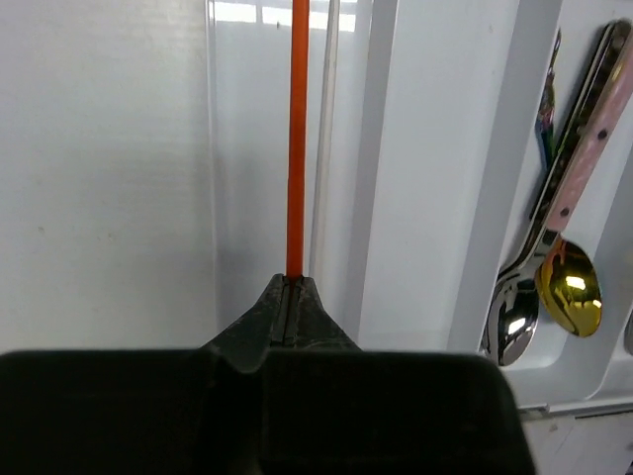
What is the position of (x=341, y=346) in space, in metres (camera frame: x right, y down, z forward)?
(0.007, 0.022, 0.081)

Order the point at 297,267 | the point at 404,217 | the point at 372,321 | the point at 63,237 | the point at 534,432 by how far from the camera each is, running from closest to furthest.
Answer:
the point at 297,267 < the point at 63,237 < the point at 404,217 < the point at 372,321 < the point at 534,432

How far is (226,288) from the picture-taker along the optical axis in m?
0.232

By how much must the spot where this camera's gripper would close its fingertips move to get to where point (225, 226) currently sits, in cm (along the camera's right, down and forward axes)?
(-4.2, -2.5, 6.9)

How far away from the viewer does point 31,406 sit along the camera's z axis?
3.1 centimetres

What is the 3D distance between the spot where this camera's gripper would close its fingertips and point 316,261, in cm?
8.6

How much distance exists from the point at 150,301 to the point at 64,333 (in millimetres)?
53

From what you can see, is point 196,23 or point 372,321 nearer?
point 196,23

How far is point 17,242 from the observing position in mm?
201

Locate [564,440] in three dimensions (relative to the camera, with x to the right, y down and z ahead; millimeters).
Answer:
(229, 179, 345)

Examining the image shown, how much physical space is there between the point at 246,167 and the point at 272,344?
0.142m

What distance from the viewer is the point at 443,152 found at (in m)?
0.226

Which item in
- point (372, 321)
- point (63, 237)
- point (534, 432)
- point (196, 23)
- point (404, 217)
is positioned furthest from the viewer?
point (534, 432)

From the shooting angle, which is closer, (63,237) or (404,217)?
(63,237)

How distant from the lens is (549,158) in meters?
0.235

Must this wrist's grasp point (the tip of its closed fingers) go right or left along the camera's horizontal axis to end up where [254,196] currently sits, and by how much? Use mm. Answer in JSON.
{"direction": "left", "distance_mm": 25}

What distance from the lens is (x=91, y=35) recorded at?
6.87 inches

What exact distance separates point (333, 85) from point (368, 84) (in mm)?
19

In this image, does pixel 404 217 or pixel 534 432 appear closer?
pixel 404 217

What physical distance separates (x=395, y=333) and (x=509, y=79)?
17.1cm

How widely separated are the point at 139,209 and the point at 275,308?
0.134m

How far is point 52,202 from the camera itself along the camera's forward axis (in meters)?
0.197

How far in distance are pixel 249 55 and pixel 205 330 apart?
15.8 centimetres

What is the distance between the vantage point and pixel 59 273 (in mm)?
211

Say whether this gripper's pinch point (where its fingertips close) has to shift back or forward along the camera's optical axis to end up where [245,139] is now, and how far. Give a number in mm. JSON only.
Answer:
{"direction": "forward", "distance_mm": 53}

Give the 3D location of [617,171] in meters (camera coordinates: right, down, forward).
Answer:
(0.203, -0.046, 0.252)

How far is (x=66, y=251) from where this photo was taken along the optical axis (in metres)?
0.208
